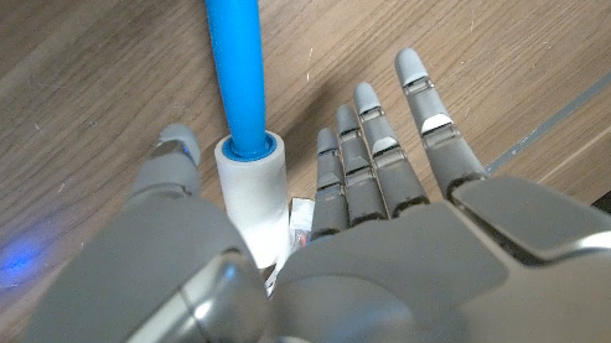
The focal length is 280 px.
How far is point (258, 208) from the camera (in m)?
0.203
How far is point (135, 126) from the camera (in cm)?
19.4
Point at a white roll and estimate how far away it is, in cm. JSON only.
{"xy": [252, 178], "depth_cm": 19.0}
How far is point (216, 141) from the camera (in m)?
0.218
